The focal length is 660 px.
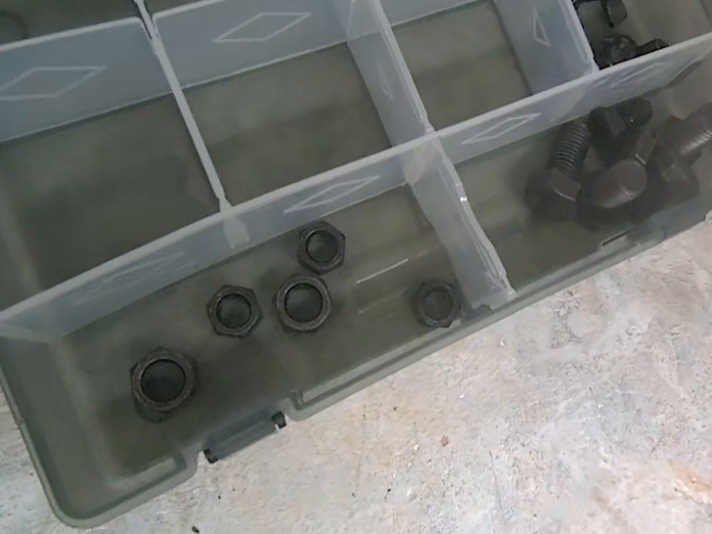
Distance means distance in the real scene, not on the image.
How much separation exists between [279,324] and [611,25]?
20.1 cm

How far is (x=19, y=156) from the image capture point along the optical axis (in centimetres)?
27.9

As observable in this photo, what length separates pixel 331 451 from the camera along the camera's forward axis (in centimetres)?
27.1

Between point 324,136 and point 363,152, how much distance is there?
0.02 meters

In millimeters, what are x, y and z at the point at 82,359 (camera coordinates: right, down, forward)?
(-93, 31, 269)

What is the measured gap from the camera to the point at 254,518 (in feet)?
0.87

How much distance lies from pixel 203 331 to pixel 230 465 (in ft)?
0.16

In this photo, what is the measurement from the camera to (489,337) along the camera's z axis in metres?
0.28

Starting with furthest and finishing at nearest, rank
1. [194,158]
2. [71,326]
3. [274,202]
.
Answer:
1. [194,158]
2. [71,326]
3. [274,202]

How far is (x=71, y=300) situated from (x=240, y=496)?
0.09 metres

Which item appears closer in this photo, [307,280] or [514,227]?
[307,280]

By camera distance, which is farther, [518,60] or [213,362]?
[518,60]

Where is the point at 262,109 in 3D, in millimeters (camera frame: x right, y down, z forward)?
(-35, -60, 289)

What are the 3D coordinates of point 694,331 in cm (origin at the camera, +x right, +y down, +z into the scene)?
(16.3, 3.0, 28.8)

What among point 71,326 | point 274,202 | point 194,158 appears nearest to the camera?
point 274,202

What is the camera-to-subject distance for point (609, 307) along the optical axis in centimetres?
28.7

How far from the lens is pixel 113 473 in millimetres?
262

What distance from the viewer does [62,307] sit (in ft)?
0.76

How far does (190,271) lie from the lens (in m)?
0.27

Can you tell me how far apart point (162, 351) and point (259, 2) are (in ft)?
0.39

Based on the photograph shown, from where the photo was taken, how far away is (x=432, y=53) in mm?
299

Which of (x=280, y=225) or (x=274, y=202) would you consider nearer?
(x=274, y=202)

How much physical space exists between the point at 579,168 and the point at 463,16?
86mm
